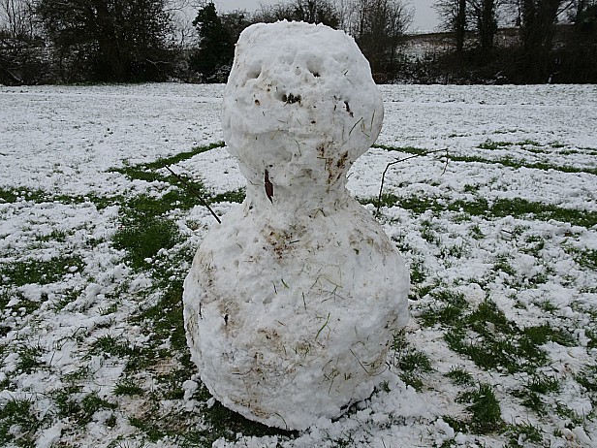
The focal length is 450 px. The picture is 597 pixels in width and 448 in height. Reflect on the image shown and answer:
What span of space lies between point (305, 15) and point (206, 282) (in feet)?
114

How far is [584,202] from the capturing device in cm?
680

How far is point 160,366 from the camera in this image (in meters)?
3.66

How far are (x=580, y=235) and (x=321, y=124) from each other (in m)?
4.80

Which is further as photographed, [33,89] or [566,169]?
[33,89]

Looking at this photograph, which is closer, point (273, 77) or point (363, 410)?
point (273, 77)

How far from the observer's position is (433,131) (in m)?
12.2

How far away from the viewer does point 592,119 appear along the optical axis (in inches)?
526

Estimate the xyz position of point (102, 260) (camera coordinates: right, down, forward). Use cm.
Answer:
(-230, 43, 533)

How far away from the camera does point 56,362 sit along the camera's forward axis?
12.1 ft

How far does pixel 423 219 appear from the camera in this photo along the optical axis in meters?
6.38

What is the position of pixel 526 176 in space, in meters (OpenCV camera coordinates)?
(4.04, -0.85, 8.02)

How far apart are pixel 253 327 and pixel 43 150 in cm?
937

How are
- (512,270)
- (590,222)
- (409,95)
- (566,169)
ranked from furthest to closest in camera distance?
1. (409,95)
2. (566,169)
3. (590,222)
4. (512,270)

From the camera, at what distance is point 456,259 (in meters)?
5.32

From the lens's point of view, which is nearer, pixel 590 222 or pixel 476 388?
pixel 476 388

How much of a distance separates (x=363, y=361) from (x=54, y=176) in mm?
7420

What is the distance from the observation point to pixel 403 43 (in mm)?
33514

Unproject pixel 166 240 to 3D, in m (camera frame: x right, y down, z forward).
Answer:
(-1.70, 0.22, 5.83)

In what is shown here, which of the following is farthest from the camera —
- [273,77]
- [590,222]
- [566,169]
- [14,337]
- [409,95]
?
[409,95]

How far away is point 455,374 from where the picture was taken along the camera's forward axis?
3507 millimetres

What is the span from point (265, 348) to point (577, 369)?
255cm

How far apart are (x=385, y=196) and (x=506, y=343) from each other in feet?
12.2
